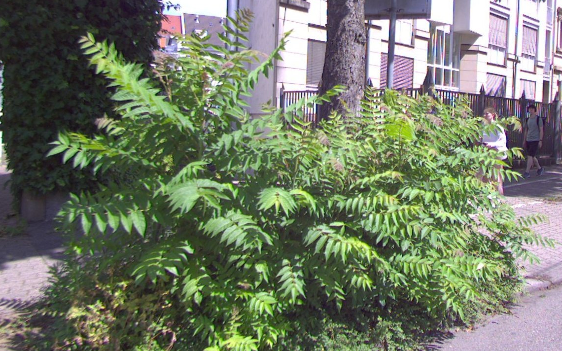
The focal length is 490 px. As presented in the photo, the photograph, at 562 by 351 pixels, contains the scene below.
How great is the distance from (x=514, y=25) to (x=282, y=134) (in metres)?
25.7

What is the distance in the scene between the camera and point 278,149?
10.2 feet

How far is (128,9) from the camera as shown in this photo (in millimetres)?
6014

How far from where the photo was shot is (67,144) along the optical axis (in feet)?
9.83

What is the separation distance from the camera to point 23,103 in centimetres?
555

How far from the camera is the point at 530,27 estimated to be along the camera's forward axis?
25918 mm

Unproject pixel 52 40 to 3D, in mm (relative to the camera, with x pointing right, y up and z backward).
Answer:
(-2437, 1410, -5438)

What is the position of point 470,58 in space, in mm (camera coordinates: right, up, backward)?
(9209, 5428, -22643)

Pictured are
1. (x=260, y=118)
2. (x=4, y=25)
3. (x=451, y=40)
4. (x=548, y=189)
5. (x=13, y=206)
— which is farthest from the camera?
(x=451, y=40)

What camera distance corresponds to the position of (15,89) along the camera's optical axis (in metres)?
5.48

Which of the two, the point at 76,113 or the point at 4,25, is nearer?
the point at 4,25

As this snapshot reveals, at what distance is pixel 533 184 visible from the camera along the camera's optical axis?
1024 centimetres

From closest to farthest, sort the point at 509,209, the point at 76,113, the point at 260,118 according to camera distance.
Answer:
the point at 260,118
the point at 76,113
the point at 509,209

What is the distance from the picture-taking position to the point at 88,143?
9.88ft

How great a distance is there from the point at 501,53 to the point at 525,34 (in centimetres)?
228

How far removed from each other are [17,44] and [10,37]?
117 mm

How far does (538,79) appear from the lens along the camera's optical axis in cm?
2689

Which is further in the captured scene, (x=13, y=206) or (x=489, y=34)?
(x=489, y=34)

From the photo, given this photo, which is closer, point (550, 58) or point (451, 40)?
point (451, 40)

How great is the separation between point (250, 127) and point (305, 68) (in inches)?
524

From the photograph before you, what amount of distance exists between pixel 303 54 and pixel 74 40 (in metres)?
11.0

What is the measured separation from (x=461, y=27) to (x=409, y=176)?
821 inches

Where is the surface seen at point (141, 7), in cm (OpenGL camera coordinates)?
(-180, 211, -641)
